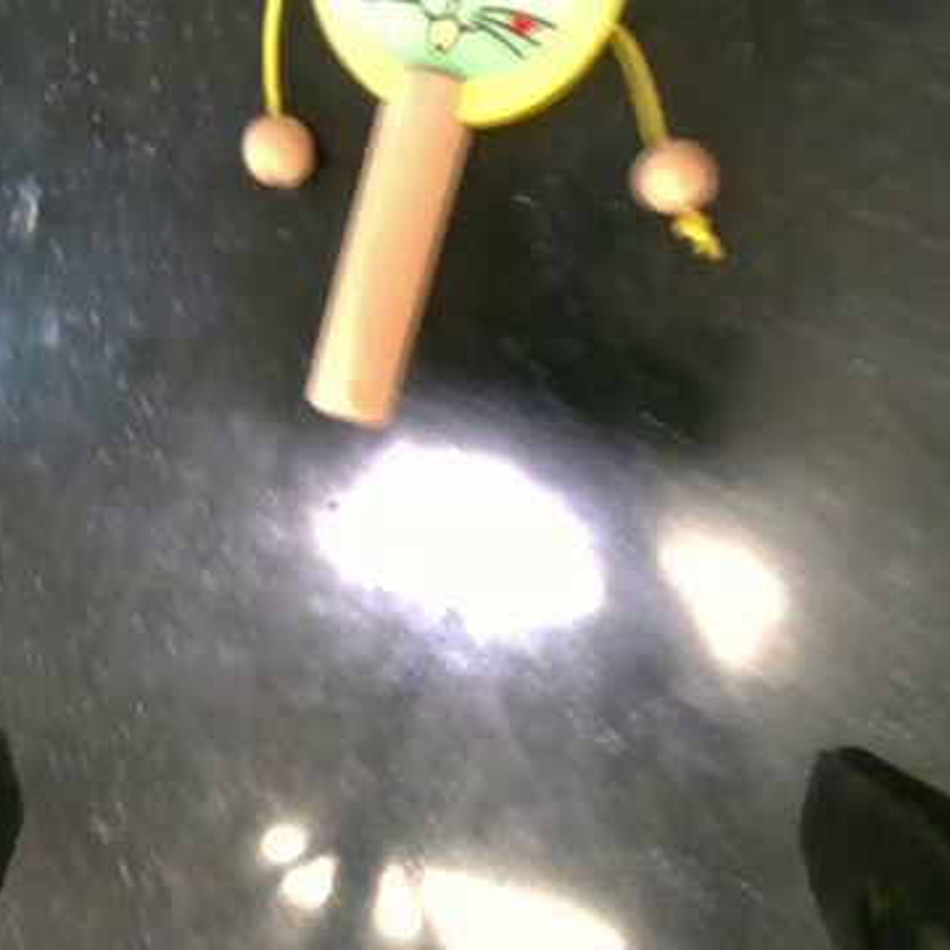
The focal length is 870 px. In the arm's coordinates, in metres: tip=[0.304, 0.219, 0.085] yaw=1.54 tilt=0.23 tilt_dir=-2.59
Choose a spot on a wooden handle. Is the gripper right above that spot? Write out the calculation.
Wooden handle: pixel (415, 154)
Going straight down, the gripper lands at: (476, 529)
Error right in the image ≈ -0.011 m
Error up in the image ≈ 0.068 m
Image right, in the arm's axes = (cos(yaw), sin(yaw)) = (cos(1.54), sin(1.54)) = (0.031, 1.000)
Image up, in the arm's axes = (-sin(yaw), cos(yaw)) = (-1.000, 0.031)
Move = error right · image right + error up · image up = -0.011 · (0.031, 1.000) + 0.068 · (-1.000, 0.031) = (-0.068, -0.009) m
Target = tip + move = (0.304, 0.219) + (-0.068, -0.009) = (0.236, 0.210) m
Distance to move = √((-0.068)² + (-0.009)²) = 0.069 m
Lined up (within 0.02 m)? 0.069 ≥ 0.02, so no
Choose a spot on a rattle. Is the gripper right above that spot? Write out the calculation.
Rattle: pixel (463, 64)
Going straight down, the gripper lands at: (476, 529)
Error right in the image ≈ -0.003 m
Error up in the image ≈ 0.081 m
Image right, in the arm's axes = (cos(yaw), sin(yaw)) = (cos(1.54), sin(1.54)) = (0.031, 1.000)
Image up, in the arm's axes = (-sin(yaw), cos(yaw)) = (-1.000, 0.031)
Move = error right · image right + error up · image up = -0.003 · (0.031, 1.000) + 0.081 · (-1.000, 0.031) = (-0.081, 0.000) m
Target = tip + move = (0.304, 0.219) + (-0.081, 0.000) = (0.223, 0.219) m
Distance to move = √((-0.081)² + 0.000²) = 0.081 m
Lined up (within 0.02 m)? 0.081 ≥ 0.02, so no
